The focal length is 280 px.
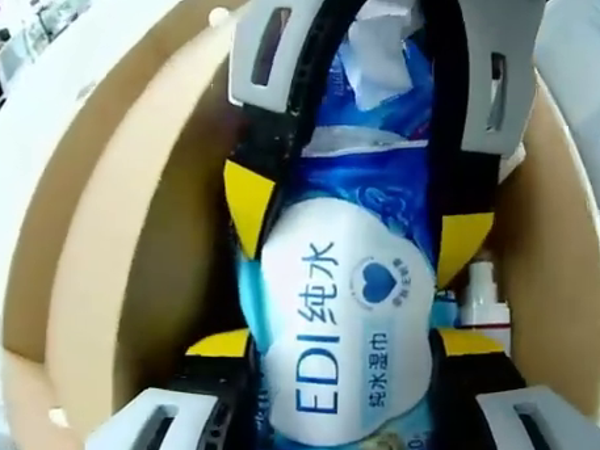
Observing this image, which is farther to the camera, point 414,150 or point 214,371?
point 414,150

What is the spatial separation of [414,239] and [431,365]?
56mm

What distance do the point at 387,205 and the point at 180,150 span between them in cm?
8.5

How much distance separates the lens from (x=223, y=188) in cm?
11.4

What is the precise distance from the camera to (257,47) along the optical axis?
70mm

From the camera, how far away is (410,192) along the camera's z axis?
112 millimetres

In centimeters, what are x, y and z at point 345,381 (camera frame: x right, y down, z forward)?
(1.6, 6.3, 9.8)

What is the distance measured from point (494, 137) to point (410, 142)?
0.049 m

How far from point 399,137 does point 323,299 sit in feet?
0.254

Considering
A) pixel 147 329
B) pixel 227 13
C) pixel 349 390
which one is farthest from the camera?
pixel 227 13

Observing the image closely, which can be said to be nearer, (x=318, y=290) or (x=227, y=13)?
(x=318, y=290)

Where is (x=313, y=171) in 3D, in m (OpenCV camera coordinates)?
(0.006, -0.024, 0.122)

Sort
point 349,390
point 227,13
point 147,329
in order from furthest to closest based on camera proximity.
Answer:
point 227,13, point 349,390, point 147,329

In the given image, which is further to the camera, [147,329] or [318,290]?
[318,290]

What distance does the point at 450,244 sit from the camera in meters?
0.090

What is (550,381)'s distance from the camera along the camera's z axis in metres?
0.067

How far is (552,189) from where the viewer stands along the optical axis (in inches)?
3.54

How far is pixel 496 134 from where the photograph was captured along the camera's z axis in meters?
0.063

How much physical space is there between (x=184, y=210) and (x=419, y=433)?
12.8 cm

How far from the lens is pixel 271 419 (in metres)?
0.097

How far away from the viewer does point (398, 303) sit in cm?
10.7

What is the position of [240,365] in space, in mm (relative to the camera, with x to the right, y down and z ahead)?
(-21, 46, 82)

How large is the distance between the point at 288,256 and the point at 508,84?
10.5 centimetres
